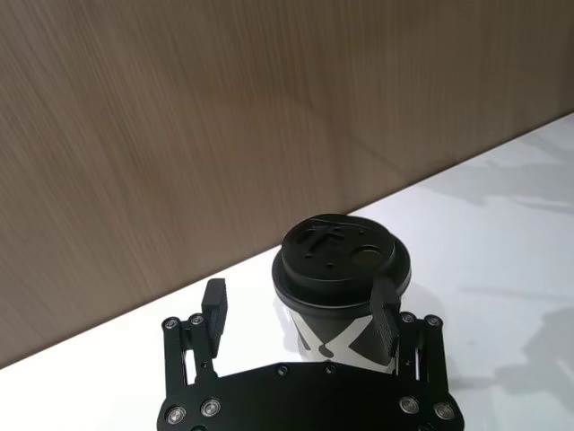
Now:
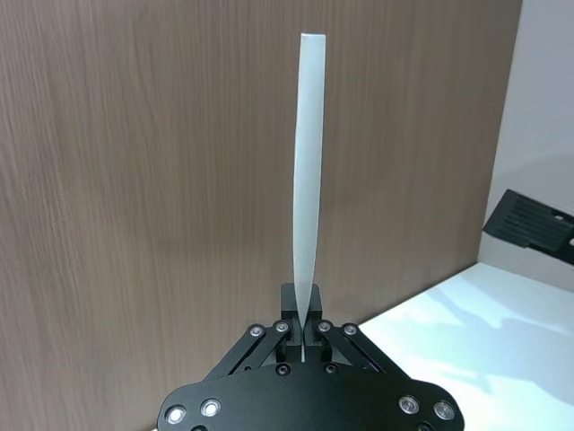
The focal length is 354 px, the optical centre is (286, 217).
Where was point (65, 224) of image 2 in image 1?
[110, 74]
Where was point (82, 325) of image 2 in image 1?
[149, 170]
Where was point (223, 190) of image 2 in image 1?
[253, 26]
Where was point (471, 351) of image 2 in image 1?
[567, 186]
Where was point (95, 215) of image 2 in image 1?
[133, 62]
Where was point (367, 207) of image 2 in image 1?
[428, 35]
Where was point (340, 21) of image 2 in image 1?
out of view
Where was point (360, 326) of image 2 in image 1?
[434, 177]
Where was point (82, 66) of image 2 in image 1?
out of view
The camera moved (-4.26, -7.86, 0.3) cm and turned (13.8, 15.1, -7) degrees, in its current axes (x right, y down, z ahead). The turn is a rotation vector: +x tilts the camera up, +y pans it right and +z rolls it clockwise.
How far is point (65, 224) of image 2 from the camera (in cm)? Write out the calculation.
Same point in image 1: (110, 74)
Lens distortion: small
With the camera's turn undone = (110, 74) rotated by (-13.8, -15.1, 7) degrees = (11, 122)
Shift in y = 122 - 224 = -102 px
Pixels from centre = 122 - 217 = -95 px
Depth = (focal length * move down - pixels from centre * move ahead) / shift = (354 * (-7.86) - (-95) * 0.3) / (-102) = (-2782.44 - (-28.5)) / (-102) = -2753.94 / (-102) = 27.0 cm
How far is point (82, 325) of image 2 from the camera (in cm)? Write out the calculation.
Same point in image 1: (149, 170)
Lens distortion: small
With the camera's turn undone = (149, 170) rotated by (-13.8, -15.1, 7) degrees = (31, 230)
Shift in y = 230 - 325 = -95 px
Pixels from centre = 230 - 217 = 13 px
Depth = (focal length * move down - pixels from centre * move ahead) / shift = (354 * (-7.86) - 13 * 0.3) / (-95) = (-2782.44 - 3.9) / (-95) = -2786.34 / (-95) = 29.3 cm
